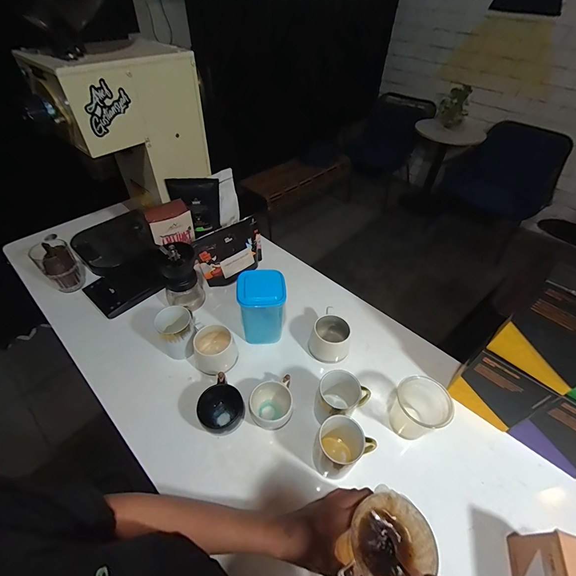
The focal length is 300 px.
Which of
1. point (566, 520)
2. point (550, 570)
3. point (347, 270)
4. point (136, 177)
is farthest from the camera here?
point (347, 270)

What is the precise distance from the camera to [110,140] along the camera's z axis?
25.54 inches

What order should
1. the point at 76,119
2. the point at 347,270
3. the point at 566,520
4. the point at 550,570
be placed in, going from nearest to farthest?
the point at 550,570 < the point at 566,520 < the point at 76,119 < the point at 347,270

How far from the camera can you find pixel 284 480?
0.517 metres

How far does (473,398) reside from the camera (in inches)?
22.89

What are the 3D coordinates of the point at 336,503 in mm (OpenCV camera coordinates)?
(67, 297, 422)

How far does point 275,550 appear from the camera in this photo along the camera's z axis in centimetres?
38.6

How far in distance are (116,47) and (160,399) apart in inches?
31.13

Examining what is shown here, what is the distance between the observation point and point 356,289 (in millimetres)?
2145

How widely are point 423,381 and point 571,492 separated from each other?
31.0cm

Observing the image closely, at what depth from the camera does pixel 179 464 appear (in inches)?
20.50

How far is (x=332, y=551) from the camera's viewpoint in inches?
14.91

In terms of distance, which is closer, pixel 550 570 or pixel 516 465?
pixel 550 570

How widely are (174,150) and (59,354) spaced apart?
1372 mm

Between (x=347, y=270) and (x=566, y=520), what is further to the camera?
(x=347, y=270)

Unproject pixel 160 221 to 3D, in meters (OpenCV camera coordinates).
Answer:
(-0.316, -0.166, 0.751)

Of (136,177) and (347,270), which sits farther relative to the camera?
(347,270)

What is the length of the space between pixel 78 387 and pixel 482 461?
172.2 centimetres

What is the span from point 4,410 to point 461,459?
6.074ft

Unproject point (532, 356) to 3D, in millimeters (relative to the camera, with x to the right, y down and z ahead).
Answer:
(384, 108, 479)

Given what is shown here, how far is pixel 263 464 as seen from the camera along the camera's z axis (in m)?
0.535

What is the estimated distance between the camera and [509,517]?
1.631ft

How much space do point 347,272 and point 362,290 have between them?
6.40 inches
